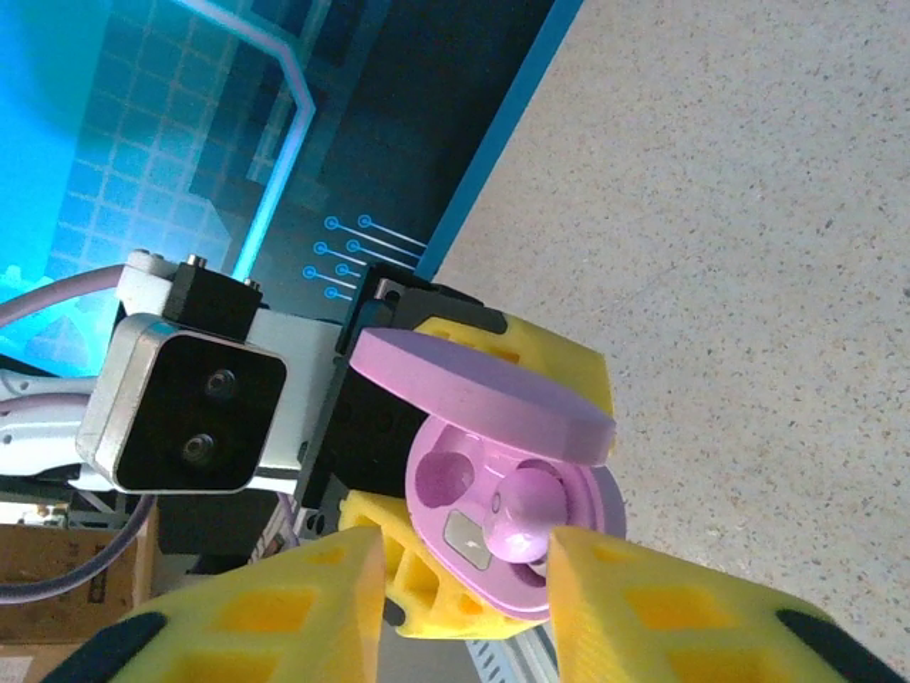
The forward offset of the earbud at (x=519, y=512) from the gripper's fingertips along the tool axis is 1.6 cm.
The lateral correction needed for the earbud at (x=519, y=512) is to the right.
